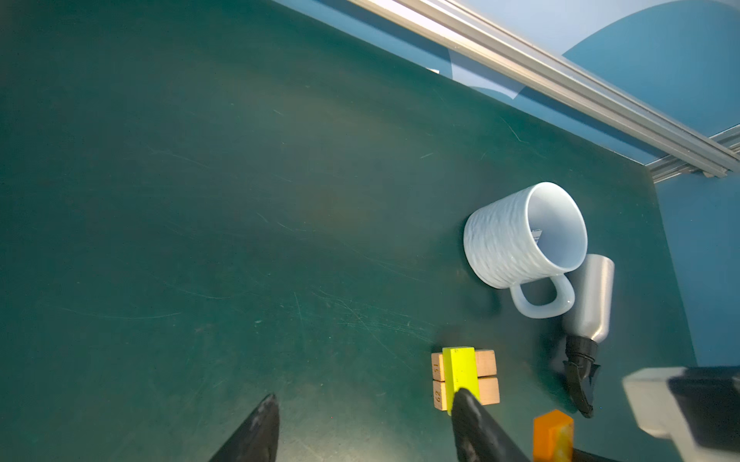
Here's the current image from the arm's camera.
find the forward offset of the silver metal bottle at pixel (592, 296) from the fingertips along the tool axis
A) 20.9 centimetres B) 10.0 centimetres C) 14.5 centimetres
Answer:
A
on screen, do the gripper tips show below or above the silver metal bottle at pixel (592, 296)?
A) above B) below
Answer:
B
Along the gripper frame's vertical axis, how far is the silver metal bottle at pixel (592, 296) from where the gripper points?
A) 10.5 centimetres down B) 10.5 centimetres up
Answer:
A
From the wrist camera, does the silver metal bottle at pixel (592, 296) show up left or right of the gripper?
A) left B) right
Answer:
B
